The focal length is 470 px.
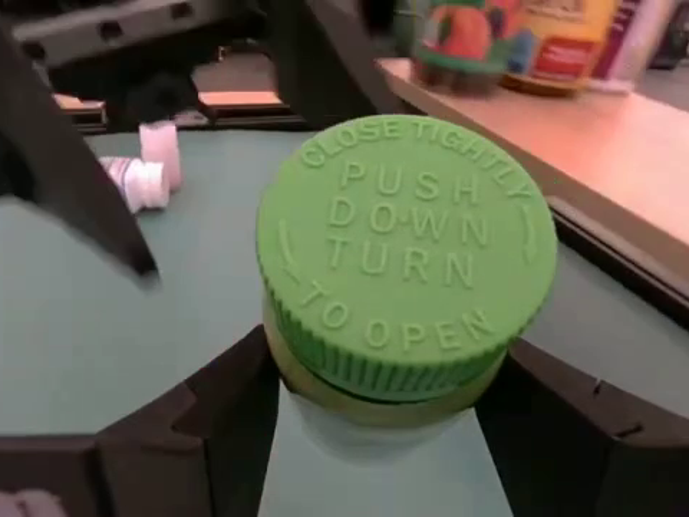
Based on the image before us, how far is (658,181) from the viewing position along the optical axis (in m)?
0.228

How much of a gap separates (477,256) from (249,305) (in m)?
0.277

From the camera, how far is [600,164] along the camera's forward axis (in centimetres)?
23.5

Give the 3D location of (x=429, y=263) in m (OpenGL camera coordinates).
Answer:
(0.013, -0.001, -0.069)

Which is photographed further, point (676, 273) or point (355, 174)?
point (676, 273)

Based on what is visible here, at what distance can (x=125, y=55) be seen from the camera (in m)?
0.128

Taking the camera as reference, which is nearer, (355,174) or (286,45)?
(355,174)

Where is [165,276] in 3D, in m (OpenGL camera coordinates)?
(-0.133, -0.013, -0.340)

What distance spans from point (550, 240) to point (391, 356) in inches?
1.21

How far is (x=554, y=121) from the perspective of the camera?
0.923 feet

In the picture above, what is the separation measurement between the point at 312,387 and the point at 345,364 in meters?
0.018

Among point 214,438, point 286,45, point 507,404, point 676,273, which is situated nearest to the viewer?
point 214,438

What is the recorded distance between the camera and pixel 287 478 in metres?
0.234

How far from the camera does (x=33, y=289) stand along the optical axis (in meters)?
0.308

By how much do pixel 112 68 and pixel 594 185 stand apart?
19.8 centimetres

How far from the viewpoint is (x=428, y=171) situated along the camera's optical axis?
7.5 cm

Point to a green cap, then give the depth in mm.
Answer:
(406, 256), 69 mm

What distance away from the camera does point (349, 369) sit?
0.067m
